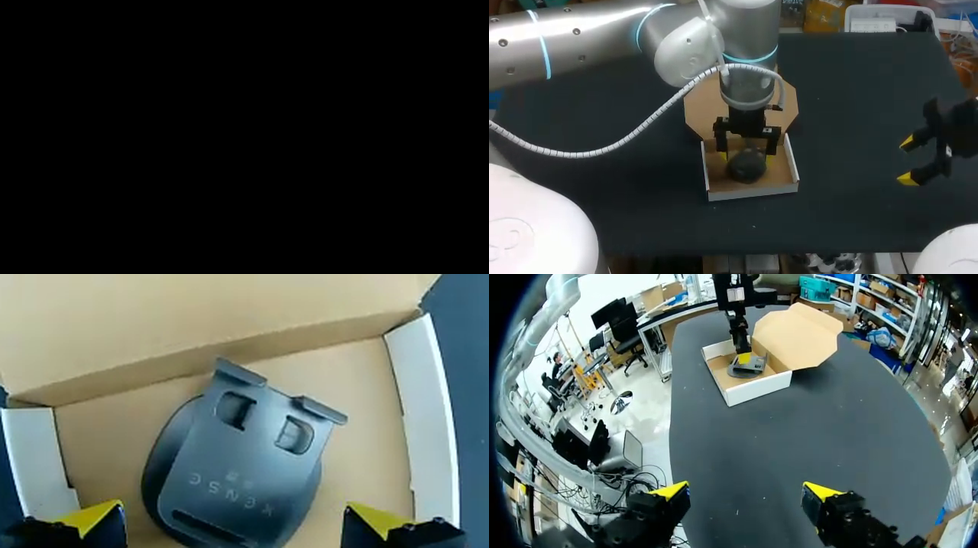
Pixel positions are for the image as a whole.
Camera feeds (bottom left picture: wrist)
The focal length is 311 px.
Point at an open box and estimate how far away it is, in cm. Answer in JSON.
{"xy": [420, 412], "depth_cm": 12.8}
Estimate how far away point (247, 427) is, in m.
0.12
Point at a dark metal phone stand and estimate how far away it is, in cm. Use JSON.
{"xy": [237, 475], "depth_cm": 12.6}
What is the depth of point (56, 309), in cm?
9.6
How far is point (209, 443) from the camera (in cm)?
12.6
